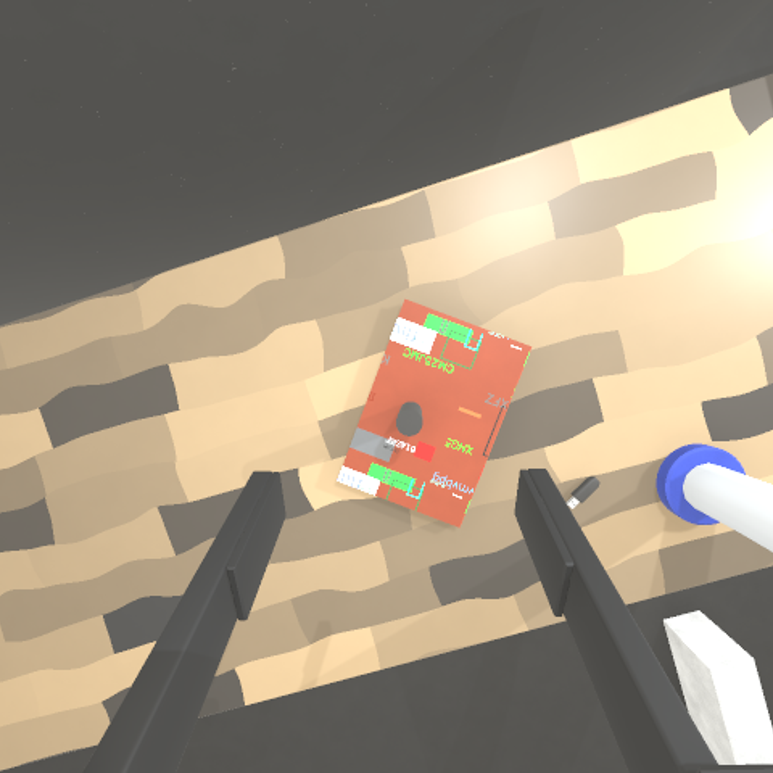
Relative to where the hand is now, is the plug at x=583, y=491 left or right?
right

How far to the left or right of where the gripper is pointing is the cylinder at x=409, y=419? No need to be exact.
0.01m to the right

How far is the book at x=453, y=403 from where the fingertips are? No need to be exact.
roughly 0.33m

Compared with the jaws, is the spot at pixel x=477, y=425 on the left or the right?
right

Which way, and how far, should the hand shift sideways to be centered on the spot at pixel x=440, y=400? No need to be exact.
0.05m to the right

How far am I from the spot at pixel x=408, y=387, measured at the fingertips? No need to be exact.
roughly 0.33m

